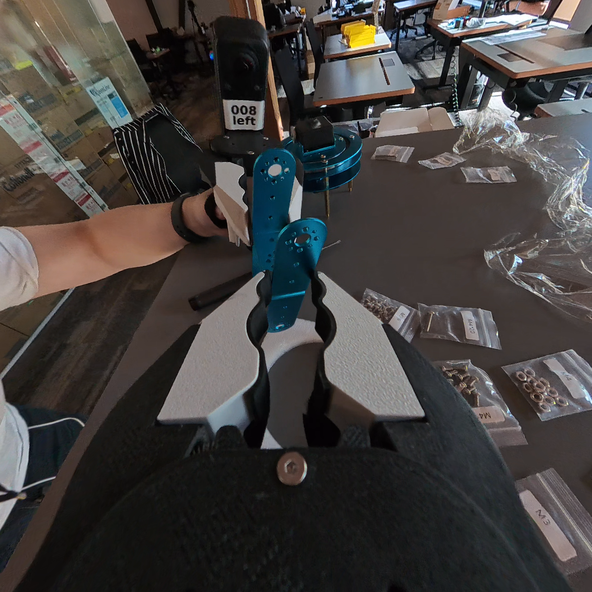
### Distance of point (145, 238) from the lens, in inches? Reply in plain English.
In camera coordinates, point (145, 238) has a depth of 13.7 in.

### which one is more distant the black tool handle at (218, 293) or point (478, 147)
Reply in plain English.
From the camera's viewpoint, the farther of the black tool handle at (218, 293) and point (478, 147) is point (478, 147).

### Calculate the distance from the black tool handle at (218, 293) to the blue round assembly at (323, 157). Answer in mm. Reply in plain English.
The vector from the black tool handle at (218, 293) to the blue round assembly at (323, 157) has a length of 208 mm.

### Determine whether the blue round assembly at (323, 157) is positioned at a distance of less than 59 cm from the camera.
yes

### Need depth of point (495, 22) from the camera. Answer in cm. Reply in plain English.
The estimated depth of point (495, 22) from the camera is 262.3 cm.

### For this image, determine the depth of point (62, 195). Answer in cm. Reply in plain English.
In camera coordinates, point (62, 195) has a depth of 213.6 cm.

